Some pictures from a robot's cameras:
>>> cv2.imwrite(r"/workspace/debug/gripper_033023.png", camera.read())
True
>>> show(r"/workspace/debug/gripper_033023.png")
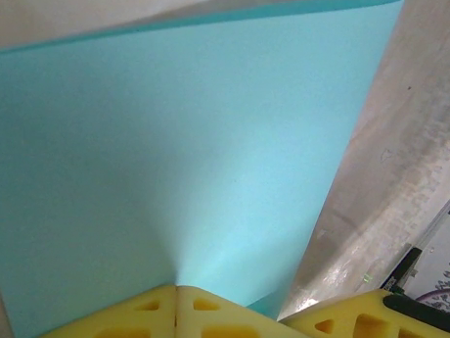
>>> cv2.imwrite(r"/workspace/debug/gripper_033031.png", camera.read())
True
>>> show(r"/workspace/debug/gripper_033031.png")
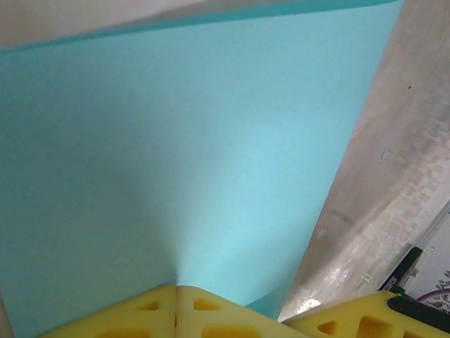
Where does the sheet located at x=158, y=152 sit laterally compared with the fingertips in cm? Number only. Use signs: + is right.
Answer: -0.3
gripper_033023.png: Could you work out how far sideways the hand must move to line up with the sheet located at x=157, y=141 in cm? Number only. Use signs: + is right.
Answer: -0.3
